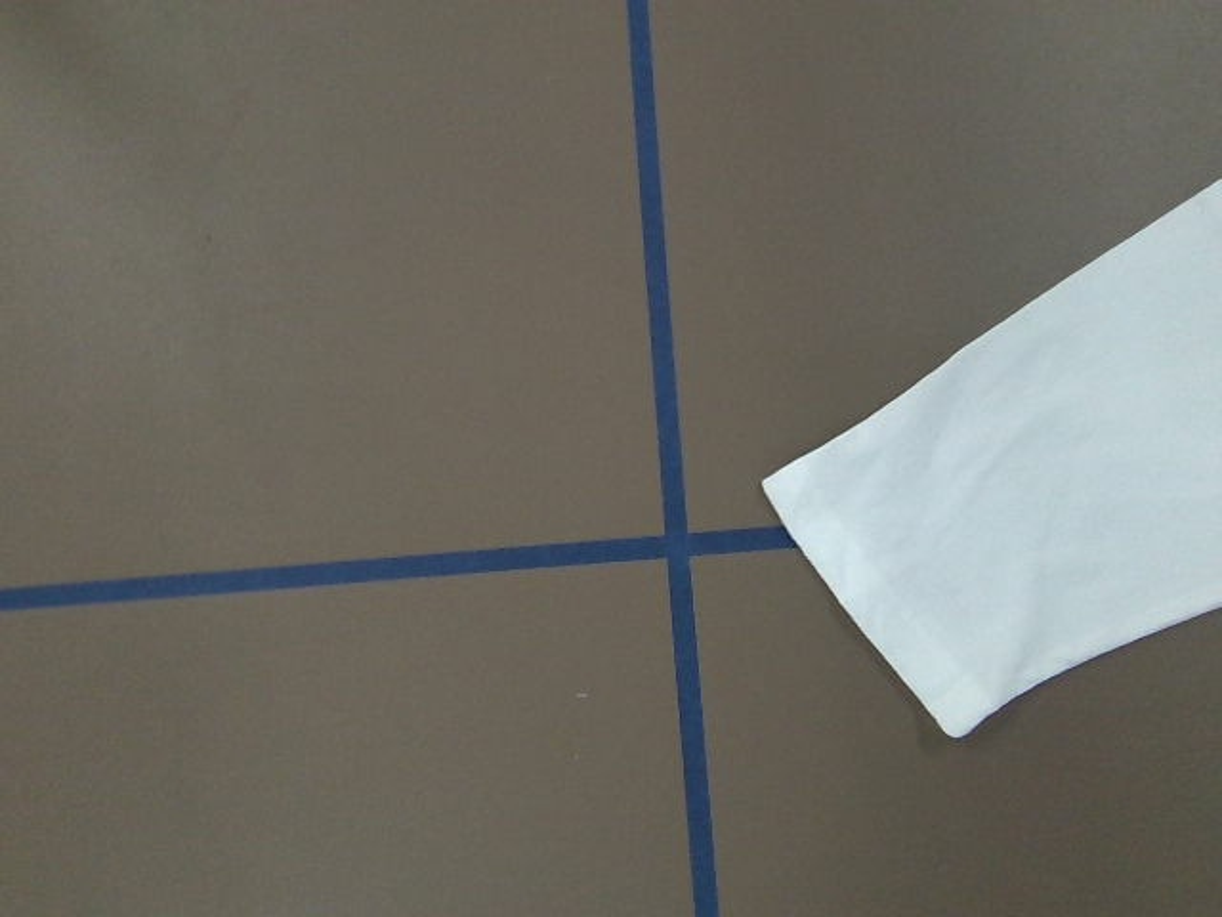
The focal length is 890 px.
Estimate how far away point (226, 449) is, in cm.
39.7
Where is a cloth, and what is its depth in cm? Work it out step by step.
Pixel: (1016, 520)
Endpoints: (989, 332), (1178, 621)
Size in the image = √((1178 − 989)² + (621 − 332)²) = 345 px
True size ≈ 14.1 cm
Depth = focal length × true size ÷ size in the image = 890 × 14.1 ÷ 345 = 36.4 cm
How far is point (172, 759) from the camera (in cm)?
38.3
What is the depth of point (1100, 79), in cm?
39.2
